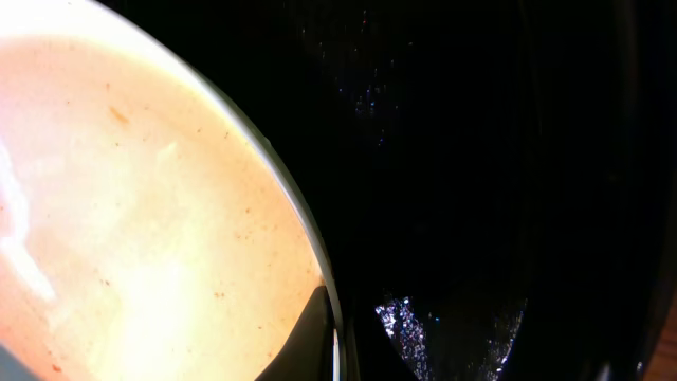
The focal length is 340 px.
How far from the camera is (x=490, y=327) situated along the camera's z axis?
3.86 inches

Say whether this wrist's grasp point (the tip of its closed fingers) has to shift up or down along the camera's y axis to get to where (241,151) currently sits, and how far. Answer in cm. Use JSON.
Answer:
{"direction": "up", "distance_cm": 4.5}

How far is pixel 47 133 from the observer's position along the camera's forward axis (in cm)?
10.4

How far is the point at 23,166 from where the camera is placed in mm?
109

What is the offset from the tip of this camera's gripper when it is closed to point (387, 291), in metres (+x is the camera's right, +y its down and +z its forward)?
(0.015, -0.005, 0.004)

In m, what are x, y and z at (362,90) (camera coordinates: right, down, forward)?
(0.006, -0.023, 0.080)

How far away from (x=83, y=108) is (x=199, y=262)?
57 mm

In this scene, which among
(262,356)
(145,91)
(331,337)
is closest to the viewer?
(331,337)

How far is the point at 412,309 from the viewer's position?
0.098 meters

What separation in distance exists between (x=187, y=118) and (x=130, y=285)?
0.064 metres

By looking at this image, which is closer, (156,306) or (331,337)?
(331,337)

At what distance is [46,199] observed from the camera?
111mm

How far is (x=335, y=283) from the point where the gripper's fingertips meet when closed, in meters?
0.009

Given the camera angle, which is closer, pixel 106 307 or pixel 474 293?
pixel 474 293

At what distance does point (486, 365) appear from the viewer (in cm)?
10.1

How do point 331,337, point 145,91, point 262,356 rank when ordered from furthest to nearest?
point 262,356
point 145,91
point 331,337

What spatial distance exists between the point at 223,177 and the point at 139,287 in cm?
5.4

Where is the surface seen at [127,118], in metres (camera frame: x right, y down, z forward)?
(-0.059, -0.020, 0.097)

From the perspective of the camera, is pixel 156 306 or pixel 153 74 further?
pixel 156 306

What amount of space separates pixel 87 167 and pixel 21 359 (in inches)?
4.01

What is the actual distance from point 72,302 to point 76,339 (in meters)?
0.019

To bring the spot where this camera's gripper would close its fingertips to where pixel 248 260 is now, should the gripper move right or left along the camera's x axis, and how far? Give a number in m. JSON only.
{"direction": "left", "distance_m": 0.027}

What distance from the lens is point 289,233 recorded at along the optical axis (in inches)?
3.89

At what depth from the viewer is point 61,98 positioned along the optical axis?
10.0cm

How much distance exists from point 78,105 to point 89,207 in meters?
0.032

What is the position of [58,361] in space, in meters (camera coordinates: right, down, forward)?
(-0.112, 0.070, 0.138)

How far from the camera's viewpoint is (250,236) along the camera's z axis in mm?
102
